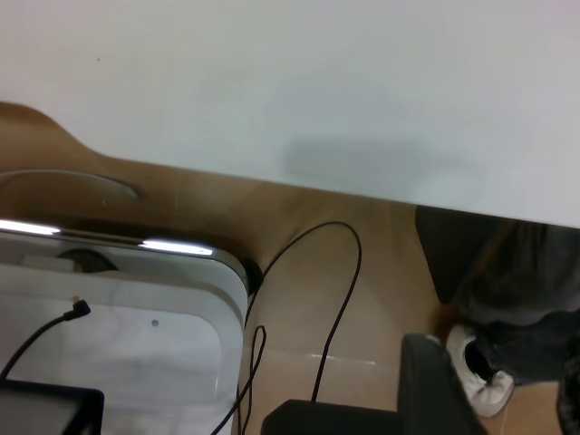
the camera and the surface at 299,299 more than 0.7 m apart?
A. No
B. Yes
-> B
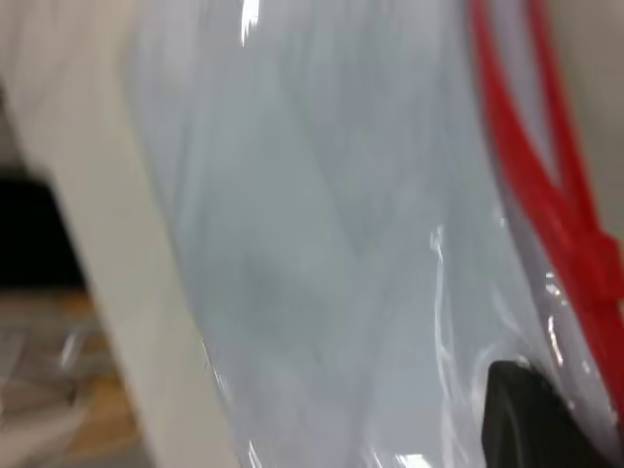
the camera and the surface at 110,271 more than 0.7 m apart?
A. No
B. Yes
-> A
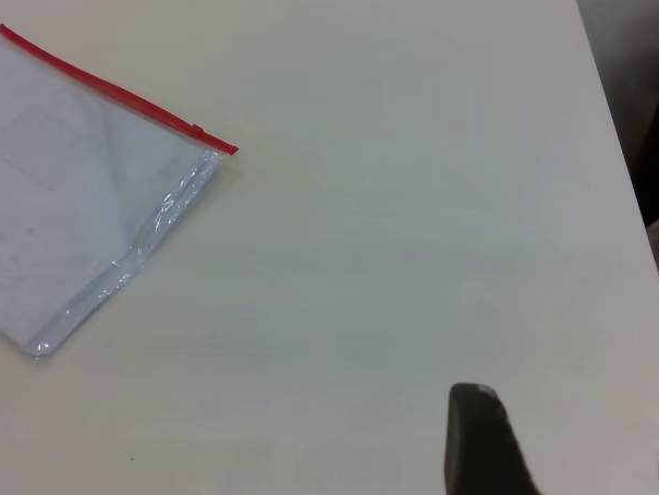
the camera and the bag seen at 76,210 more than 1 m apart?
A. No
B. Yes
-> A
